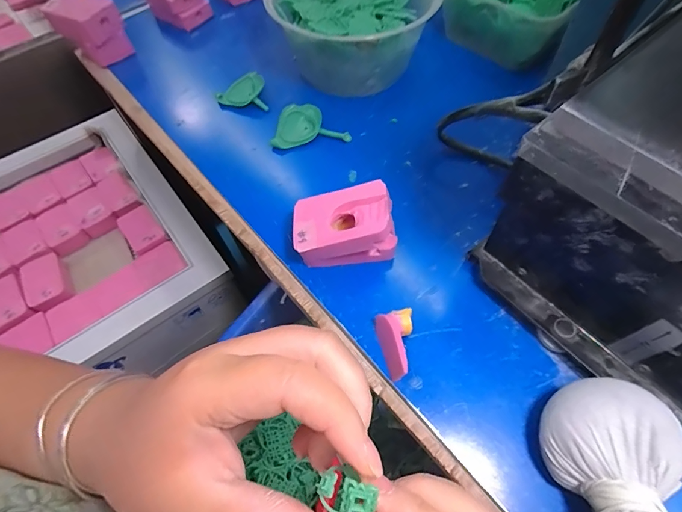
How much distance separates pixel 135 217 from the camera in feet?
1.87

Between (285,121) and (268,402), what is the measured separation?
0.994ft

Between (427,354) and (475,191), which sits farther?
(475,191)

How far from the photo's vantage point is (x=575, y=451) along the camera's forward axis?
0.19 metres

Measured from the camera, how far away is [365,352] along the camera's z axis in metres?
0.26

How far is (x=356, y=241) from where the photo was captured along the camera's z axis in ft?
0.86

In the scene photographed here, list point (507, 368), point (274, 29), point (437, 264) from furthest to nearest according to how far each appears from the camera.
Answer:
point (274, 29), point (437, 264), point (507, 368)

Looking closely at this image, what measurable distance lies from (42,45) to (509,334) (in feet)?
2.76

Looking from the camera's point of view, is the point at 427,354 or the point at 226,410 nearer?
the point at 226,410

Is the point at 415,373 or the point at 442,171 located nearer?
the point at 415,373

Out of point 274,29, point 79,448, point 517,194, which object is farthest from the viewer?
point 274,29

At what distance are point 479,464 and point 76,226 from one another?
575mm

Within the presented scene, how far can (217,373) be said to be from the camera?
5.33 inches

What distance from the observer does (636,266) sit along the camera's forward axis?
18.3 centimetres

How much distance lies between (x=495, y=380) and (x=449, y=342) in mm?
36

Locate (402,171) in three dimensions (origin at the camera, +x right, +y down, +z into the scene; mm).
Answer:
(56, -76, 346)

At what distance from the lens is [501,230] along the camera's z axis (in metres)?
0.25

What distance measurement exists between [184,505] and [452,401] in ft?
0.54

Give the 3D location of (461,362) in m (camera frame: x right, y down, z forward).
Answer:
(0.081, 0.071, 0.254)

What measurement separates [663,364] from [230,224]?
0.31m

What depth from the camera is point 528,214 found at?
22.3 centimetres

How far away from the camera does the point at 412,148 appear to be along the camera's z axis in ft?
1.18

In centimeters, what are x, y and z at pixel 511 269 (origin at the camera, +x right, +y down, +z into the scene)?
(12.0, 1.0, 26.8)
